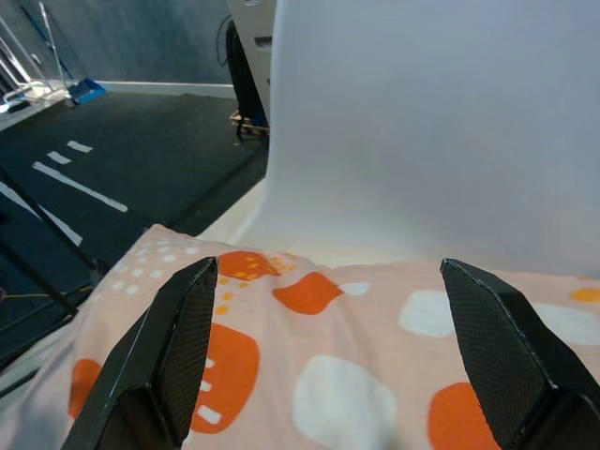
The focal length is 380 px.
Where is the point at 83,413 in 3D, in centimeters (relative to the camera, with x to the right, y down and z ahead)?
(-3.6, 3.2, 6.3)

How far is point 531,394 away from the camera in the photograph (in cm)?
7.1

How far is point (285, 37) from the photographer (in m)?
0.330

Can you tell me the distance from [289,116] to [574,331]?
0.910 feet

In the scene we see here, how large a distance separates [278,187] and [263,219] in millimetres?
46

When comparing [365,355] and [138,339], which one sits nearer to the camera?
[138,339]

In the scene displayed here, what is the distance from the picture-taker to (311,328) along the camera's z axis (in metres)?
0.252

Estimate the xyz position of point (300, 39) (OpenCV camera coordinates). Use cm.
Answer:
(0.1, -15.3, 31.7)

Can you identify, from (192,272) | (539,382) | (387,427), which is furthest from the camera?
(387,427)

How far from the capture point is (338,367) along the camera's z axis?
0.218 meters

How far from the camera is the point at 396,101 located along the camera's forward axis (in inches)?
11.27

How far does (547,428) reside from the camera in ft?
0.231

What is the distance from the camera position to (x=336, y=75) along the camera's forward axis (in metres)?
0.309

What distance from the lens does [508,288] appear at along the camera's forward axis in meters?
0.087

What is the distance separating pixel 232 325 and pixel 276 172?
19.6cm

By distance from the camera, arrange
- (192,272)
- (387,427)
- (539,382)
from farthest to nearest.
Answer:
(387,427) → (192,272) → (539,382)

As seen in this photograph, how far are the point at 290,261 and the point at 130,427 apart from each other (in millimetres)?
296

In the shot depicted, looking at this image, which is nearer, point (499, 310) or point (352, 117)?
point (499, 310)

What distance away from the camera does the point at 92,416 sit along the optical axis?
0.062 m

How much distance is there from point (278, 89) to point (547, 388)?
13.42 inches

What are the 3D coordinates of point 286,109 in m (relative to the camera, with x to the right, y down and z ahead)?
(-0.013, -0.109, 0.366)

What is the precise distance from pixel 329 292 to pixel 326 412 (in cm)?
9.9

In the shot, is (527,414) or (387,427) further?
(387,427)
